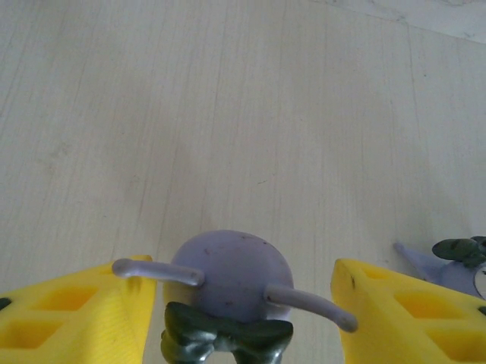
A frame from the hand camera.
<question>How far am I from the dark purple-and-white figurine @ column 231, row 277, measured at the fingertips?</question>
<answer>0.019 m</answer>
